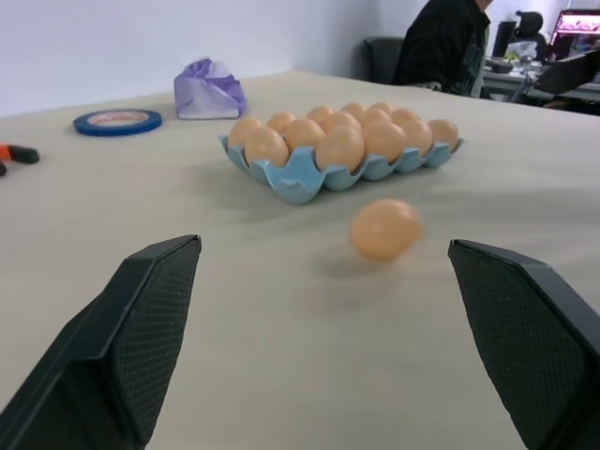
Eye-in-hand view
camera-to-pixel <386, 110> distance: 43.8 centimetres
foreground pick, pixel <227, 143> vs pixel <123, 293>: pixel <123, 293>
camera depth of pixel <122, 358>: 6.0 centimetres
pixel <472, 328> or pixel <547, 308> in front: pixel <547, 308>
pixel <183, 287> z distance from camera: 8.8 centimetres
distance from pixel <386, 110> to pixel <472, 328>: 39.0 centimetres
